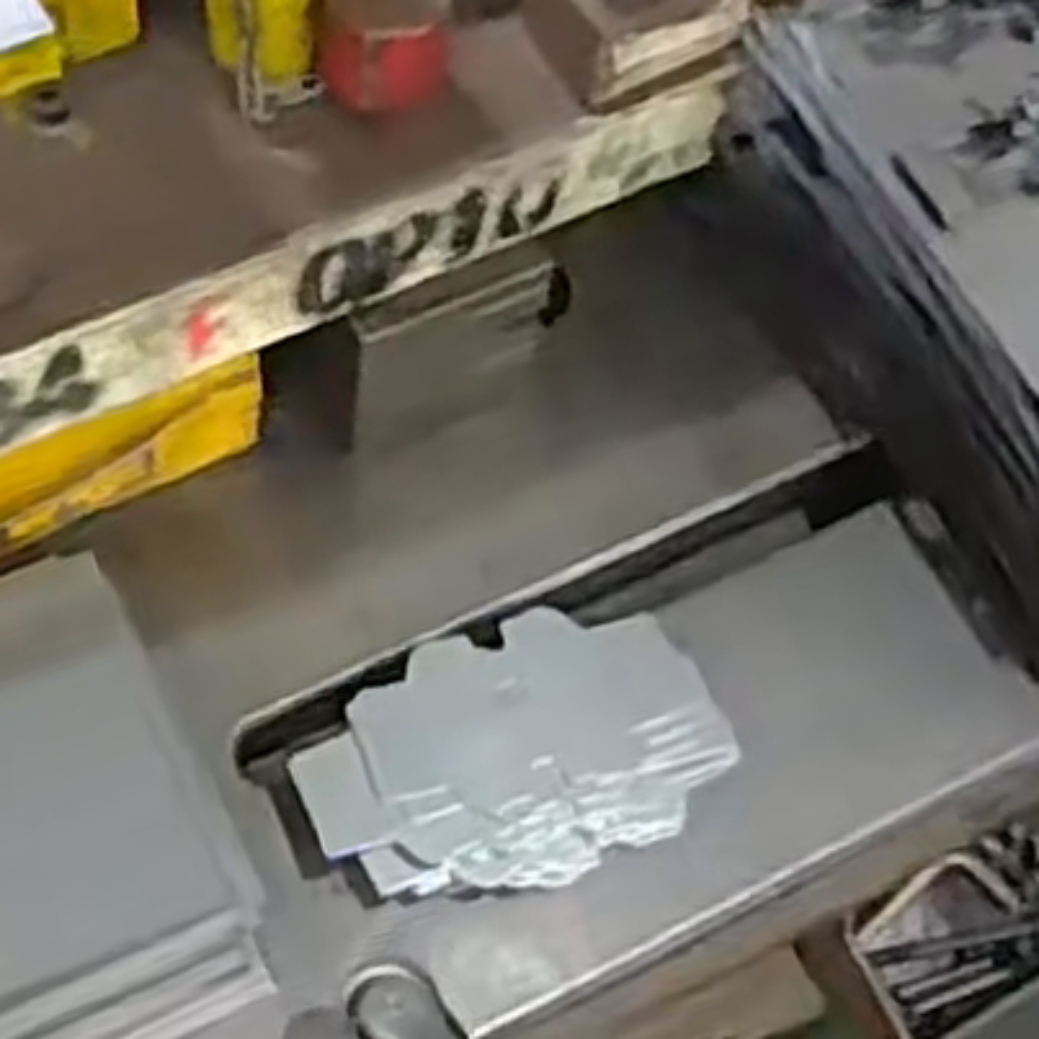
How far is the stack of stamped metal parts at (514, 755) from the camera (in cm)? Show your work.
Edges: (321, 854), (701, 672)
Actual size ≈ 13.8 cm
Size in pixels = √((701 − 321)² + (854 − 672)²) = 421 px
Focal length ≈ 1750 px
Distance from the camera = focal length × actual size ÷ size in pixels = 1750 × 13.8 ÷ 421 = 57.4 cm
